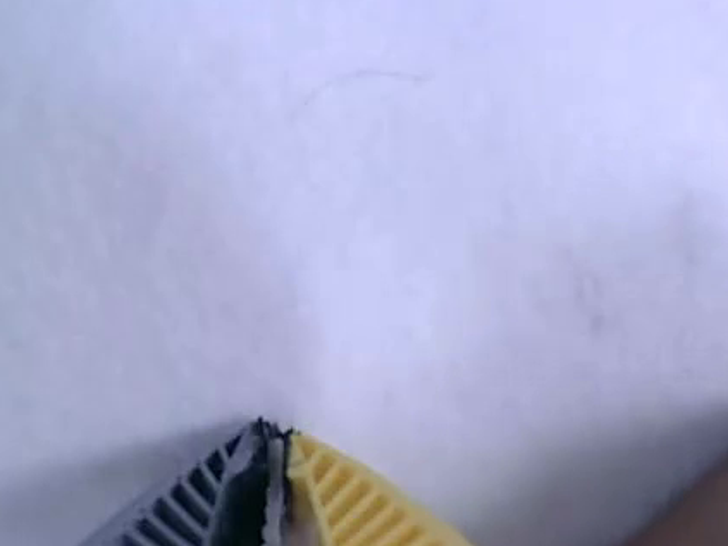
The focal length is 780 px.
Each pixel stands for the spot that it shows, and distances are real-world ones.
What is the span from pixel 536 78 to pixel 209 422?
85 millimetres

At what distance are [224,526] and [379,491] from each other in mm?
22

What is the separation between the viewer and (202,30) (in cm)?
13.2

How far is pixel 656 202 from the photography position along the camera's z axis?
14.9 cm

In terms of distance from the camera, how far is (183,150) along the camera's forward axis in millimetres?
133

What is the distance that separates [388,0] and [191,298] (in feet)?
0.201

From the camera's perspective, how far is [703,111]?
0.149 m

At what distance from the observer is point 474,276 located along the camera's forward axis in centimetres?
14.4

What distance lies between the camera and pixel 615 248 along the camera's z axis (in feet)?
0.485

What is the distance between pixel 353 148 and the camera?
0.138 metres

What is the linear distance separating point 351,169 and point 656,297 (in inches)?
2.47

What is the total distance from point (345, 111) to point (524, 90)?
3.2cm

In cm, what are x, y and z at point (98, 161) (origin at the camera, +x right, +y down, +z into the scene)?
(-4.5, -1.9, 13.1)

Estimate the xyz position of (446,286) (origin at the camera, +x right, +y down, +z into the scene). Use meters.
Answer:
(0.015, 0.003, 0.143)

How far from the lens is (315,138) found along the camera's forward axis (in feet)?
0.449

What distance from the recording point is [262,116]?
0.135 m

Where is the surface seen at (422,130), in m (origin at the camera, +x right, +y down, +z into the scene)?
(0.010, -0.025, 0.140)

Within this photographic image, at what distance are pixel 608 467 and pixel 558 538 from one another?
0.055 feet
